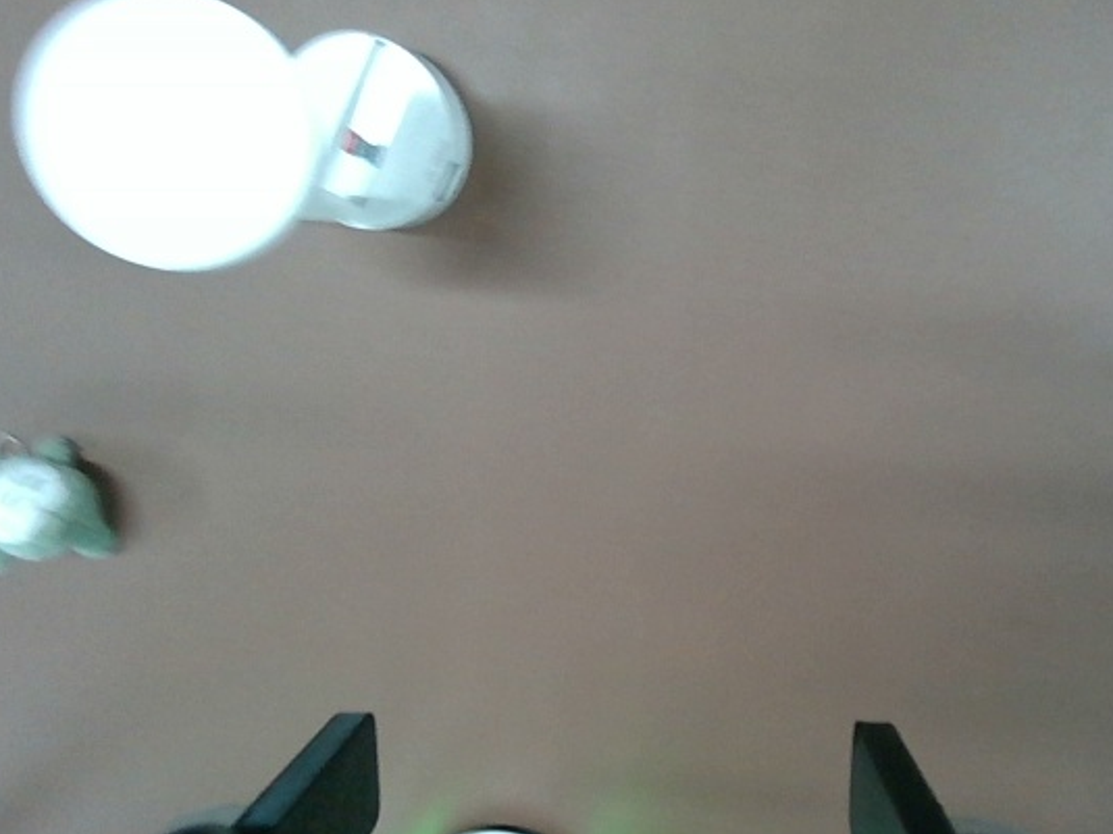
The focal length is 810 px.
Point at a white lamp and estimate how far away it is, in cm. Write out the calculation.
Position in the image: (182, 140)
Edge pixels: (208, 267), (265, 29)
Size in pixels = √((265 - 208)² + (267 - 29)²) = 245 px
Real size ≈ 10.3 cm
Depth = focal length · real size / size in pixels = 810 · 10.3 / 245 = 34.1 cm
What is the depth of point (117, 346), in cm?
60.5
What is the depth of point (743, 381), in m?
0.57
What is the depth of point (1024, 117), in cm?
50.9
